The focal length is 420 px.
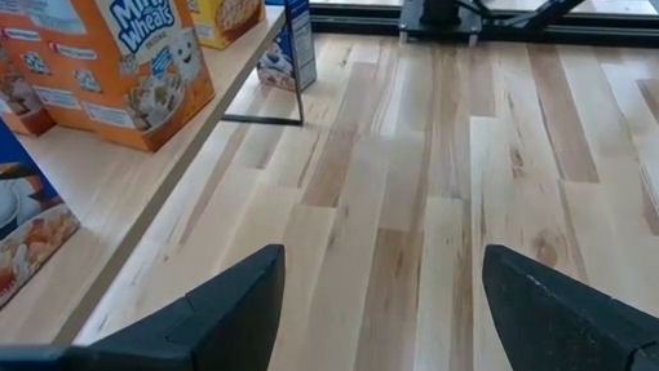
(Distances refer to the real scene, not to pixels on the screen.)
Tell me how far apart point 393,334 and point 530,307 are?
0.26m

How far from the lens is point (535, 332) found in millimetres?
80

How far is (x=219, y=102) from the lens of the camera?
1.013 feet

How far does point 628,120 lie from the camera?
48.7 cm

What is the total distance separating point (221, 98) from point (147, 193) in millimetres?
99

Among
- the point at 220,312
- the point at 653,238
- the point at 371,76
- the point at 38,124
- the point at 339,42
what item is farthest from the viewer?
the point at 339,42

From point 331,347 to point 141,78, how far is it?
0.23 meters

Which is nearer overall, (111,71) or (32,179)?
(32,179)

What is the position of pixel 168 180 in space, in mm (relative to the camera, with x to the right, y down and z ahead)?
(-97, -3, 257)

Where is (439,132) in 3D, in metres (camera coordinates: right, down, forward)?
(0.132, -0.063, 0.496)

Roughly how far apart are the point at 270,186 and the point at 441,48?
0.37m

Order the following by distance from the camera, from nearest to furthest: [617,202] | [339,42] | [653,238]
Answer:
1. [653,238]
2. [617,202]
3. [339,42]

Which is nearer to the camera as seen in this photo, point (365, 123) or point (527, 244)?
point (527, 244)

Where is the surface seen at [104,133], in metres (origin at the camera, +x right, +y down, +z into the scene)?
(-0.144, -0.033, 0.274)

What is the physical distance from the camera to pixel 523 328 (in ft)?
0.28

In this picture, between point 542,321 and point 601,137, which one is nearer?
point 542,321

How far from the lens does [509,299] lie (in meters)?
0.09

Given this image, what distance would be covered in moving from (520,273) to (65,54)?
249 millimetres

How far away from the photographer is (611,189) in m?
0.41

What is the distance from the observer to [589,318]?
0.214 ft

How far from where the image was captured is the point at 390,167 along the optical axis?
0.46m

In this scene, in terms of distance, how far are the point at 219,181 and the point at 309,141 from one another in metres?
0.11

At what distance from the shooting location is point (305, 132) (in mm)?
514
